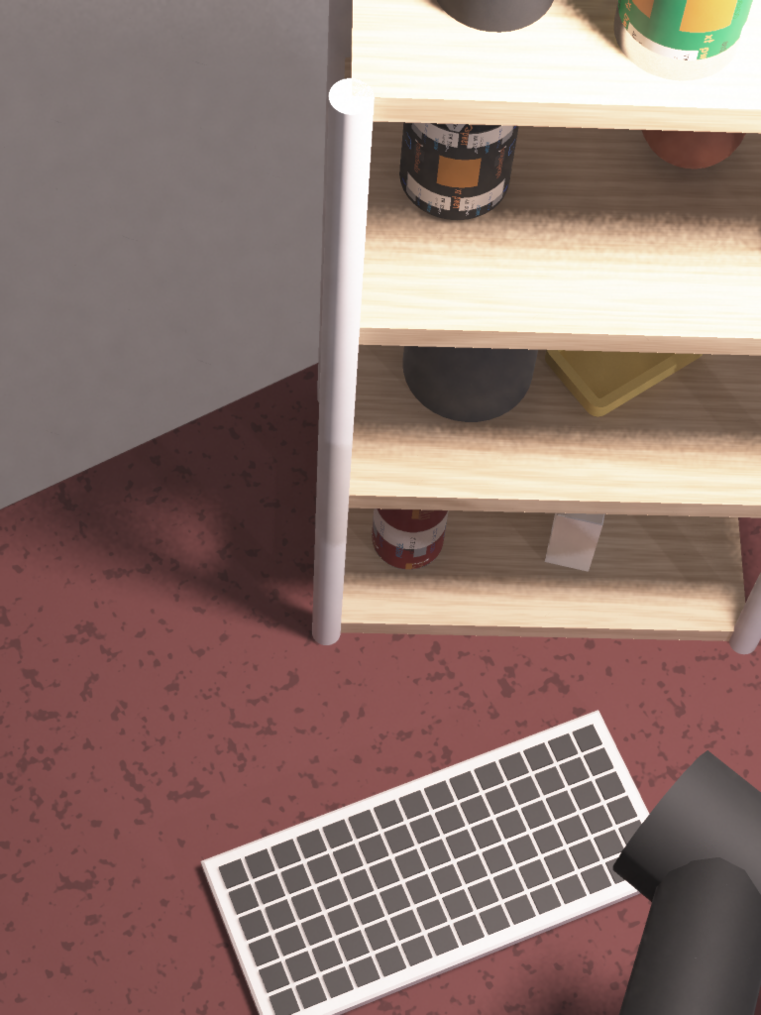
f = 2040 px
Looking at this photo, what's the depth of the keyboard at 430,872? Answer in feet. 4.6ft
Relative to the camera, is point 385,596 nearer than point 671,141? no
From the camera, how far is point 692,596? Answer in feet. 4.9ft
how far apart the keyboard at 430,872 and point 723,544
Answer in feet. 1.1ft
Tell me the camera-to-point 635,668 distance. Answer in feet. 4.9ft
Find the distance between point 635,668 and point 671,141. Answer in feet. 1.5ft
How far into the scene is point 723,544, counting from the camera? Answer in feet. 5.0ft
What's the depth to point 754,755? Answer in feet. 4.8ft
